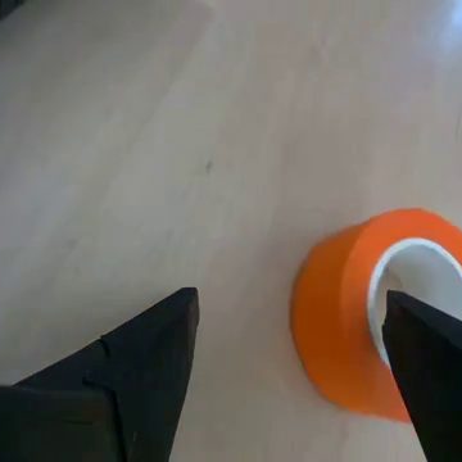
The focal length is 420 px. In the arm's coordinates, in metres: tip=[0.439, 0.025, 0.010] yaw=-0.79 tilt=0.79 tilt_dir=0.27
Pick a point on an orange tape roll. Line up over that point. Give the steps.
Orange tape roll: at (349, 322)
Where the gripper would land: (262, 314)
Offset right in the picture ≈ 0.013 m
Offset up in the picture ≈ -0.004 m
Picture right, in the arm's axes = (cos(yaw), sin(yaw)) = (cos(-0.79), sin(-0.79)) = (0.704, -0.710)
Picture up, in the arm's axes = (-sin(yaw), cos(yaw)) = (0.710, 0.704)
Move = offset right * picture right + offset up * picture up = 0.013 * (0.704, -0.710) + (-0.004) * (0.710, 0.704) = (0.006, -0.012) m
Target = tip + move = (0.439, 0.025) + (0.006, -0.012) = (0.445, 0.013) m
Length of the move = sqrt(0.006^2 + (-0.012)^2) = 0.013 m
Already lined up (within 0.02 m)? 0.013 < 0.02, so yes
